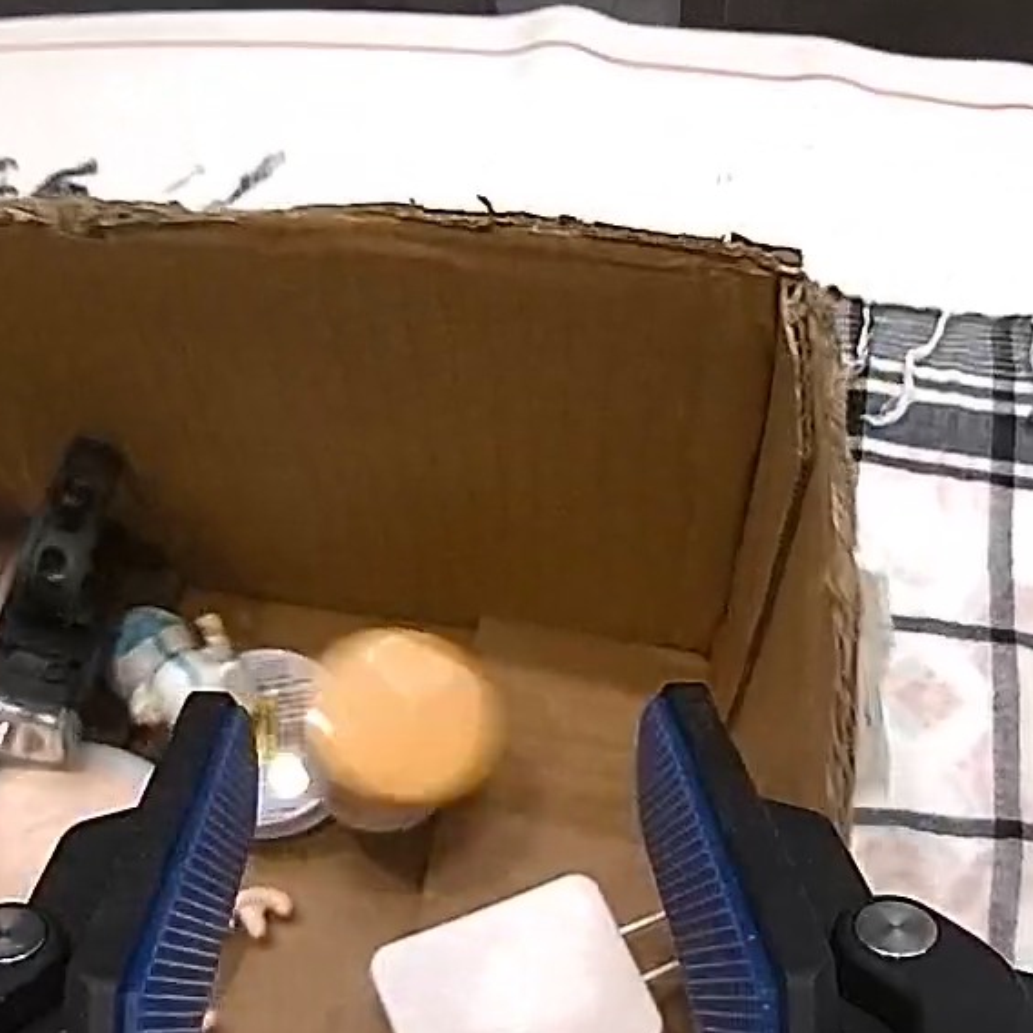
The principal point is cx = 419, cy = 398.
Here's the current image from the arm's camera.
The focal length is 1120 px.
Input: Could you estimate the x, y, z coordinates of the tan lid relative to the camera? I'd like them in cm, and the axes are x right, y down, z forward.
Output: (-0.7, 6.1, 23.5)
